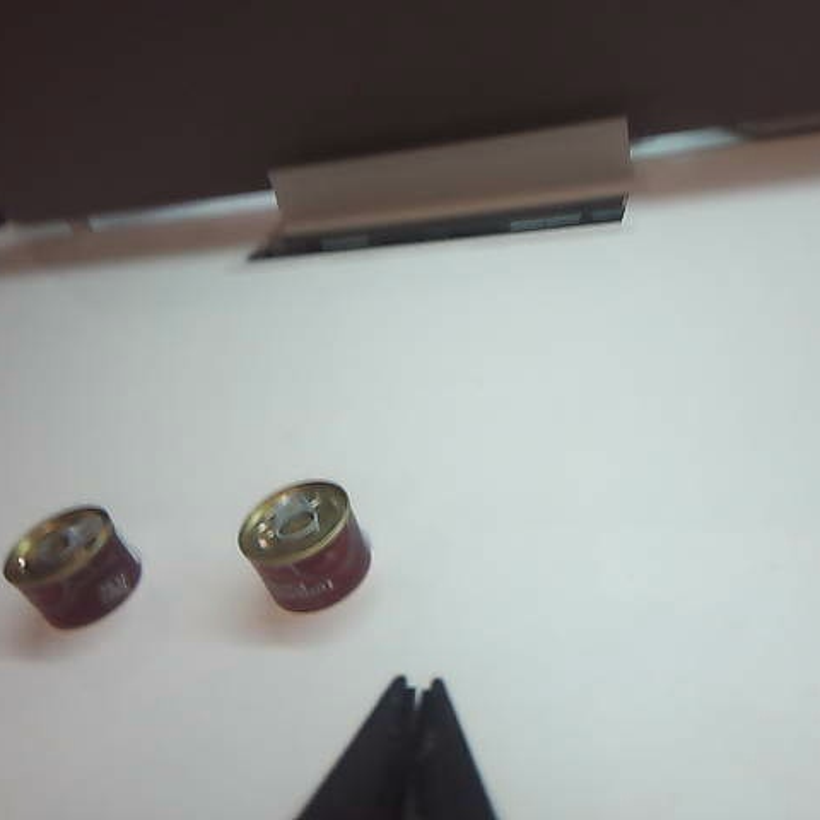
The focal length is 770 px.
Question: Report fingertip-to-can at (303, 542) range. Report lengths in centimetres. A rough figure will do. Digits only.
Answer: 27

